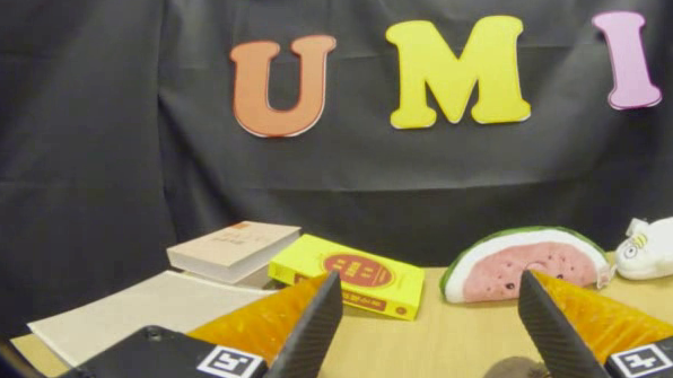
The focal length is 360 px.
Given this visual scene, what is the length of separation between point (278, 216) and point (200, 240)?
12.81 inches

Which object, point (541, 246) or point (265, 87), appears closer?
point (541, 246)

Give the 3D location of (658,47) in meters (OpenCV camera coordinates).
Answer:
(0.833, -0.391, 0.602)

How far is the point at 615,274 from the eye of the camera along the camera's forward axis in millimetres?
549

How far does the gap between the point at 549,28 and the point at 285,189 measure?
857 millimetres

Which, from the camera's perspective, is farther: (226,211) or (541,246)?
(226,211)

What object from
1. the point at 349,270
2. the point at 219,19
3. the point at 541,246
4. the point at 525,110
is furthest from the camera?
the point at 219,19

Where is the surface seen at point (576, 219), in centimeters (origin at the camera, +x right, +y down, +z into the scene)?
(58.7, 11.8, 77.7)

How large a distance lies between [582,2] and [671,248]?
2.454 ft

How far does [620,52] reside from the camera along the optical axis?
25.49 inches

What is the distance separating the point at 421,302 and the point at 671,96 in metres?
0.872

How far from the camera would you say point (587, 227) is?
0.771 metres

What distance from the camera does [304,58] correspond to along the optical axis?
94.6cm

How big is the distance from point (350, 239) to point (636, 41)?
0.982 meters

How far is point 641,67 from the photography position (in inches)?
24.90

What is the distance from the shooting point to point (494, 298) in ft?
1.868

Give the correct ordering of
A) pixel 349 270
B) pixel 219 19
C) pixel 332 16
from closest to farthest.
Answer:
pixel 349 270 → pixel 332 16 → pixel 219 19

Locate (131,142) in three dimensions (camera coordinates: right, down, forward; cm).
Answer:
(-66.3, -11.4, 100.8)

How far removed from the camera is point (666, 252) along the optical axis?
0.431 meters

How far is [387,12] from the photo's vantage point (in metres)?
0.834

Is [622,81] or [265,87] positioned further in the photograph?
[265,87]

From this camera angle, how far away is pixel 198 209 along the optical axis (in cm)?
112.0

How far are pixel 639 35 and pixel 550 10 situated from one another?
270mm
